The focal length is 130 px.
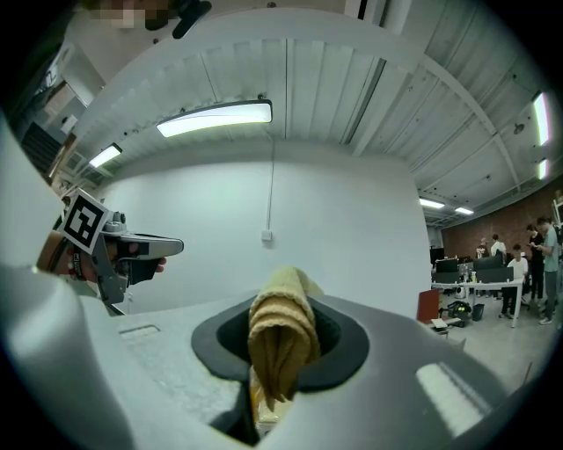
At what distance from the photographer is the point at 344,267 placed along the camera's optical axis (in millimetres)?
1082

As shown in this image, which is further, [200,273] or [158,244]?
[200,273]

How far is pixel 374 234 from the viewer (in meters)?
1.15

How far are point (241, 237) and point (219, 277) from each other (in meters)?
0.41

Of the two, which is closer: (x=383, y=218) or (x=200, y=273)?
(x=200, y=273)

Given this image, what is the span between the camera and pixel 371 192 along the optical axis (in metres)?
1.28

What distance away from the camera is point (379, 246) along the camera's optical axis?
3.680 ft

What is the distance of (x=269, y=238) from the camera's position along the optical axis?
1122 millimetres

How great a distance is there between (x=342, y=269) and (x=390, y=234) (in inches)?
25.95

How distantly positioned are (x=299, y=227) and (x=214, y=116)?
1244mm

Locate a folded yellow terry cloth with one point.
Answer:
(281, 328)

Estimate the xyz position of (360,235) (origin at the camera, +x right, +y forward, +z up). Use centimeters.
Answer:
(74.8, 115.4, -9.5)

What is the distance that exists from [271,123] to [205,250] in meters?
1.52

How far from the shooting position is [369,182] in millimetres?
1310

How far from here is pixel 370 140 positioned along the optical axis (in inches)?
52.90

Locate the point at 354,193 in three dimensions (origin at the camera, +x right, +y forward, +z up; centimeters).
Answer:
(76.8, 126.8, 32.9)

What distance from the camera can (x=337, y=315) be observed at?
0.06 m

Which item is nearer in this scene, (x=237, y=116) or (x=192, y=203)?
(x=237, y=116)
